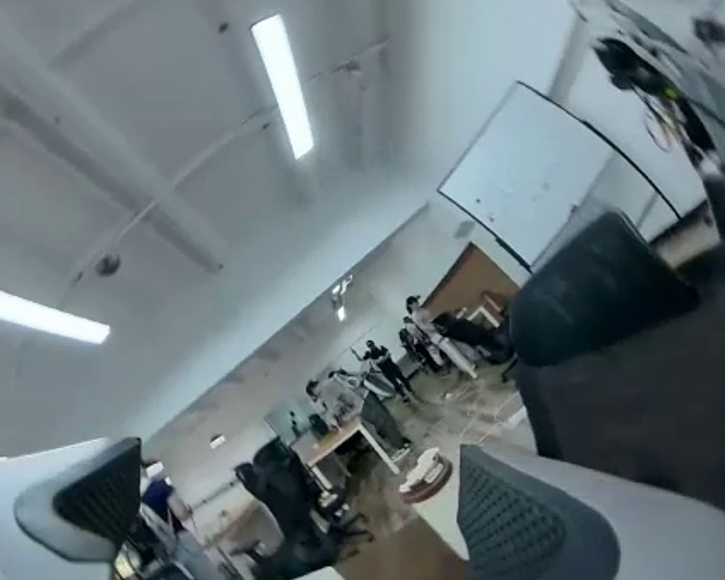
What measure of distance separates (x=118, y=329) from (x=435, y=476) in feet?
12.46

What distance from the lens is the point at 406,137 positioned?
307.7cm

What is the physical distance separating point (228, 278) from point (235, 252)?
1.213 ft

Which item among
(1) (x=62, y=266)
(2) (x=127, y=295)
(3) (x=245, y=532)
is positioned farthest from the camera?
(2) (x=127, y=295)

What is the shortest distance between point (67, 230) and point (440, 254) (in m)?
4.78

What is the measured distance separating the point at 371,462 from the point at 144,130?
4.48m

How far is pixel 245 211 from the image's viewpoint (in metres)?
2.88

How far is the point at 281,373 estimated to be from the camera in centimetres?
477.5

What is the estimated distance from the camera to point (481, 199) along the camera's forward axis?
1.93 meters

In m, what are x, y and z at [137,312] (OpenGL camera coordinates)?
(-2.818, -0.210, -2.475)

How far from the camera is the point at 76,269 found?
5.022 feet

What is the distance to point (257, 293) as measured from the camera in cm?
292.5

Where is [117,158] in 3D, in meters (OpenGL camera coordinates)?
(-1.706, 1.070, -1.278)

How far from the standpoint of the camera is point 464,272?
13.904 feet

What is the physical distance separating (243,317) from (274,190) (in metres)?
1.62

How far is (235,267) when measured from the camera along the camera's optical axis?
302.2 cm

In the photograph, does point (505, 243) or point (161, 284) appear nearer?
point (505, 243)

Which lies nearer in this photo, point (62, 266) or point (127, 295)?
point (62, 266)

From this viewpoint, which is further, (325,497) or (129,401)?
(129,401)

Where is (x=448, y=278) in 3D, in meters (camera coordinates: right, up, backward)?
(1.509, 0.221, -4.625)

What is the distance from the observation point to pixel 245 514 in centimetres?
162.4

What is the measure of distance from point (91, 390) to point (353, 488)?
4039 millimetres

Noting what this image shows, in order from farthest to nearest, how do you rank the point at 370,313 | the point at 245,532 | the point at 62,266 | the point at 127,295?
1. the point at 370,313
2. the point at 127,295
3. the point at 245,532
4. the point at 62,266
